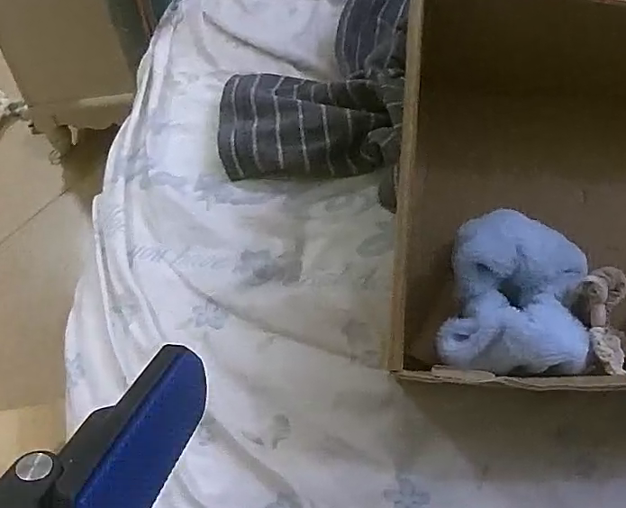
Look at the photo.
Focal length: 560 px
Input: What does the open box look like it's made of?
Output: It looks like brown cardboard.
Input: depth of pixel (441,335)
Measure in inches.
Output: 9.9 inches
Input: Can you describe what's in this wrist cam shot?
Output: A gripper finger with a blue pad reaches over a bed with a pale floral sheet, where a dark grey striped cloth item lies next to an open cardboard box holding a fluffy light blue item and a small beige one.
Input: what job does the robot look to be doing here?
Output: Probably sorting soft items into a box
Input: At what distance from the camera does the frilly beige scrunchie @ (604,298) appear, in inches?
Output: 9.3 inches
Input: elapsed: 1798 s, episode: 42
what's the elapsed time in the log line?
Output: The elapsed time is 1798 s.
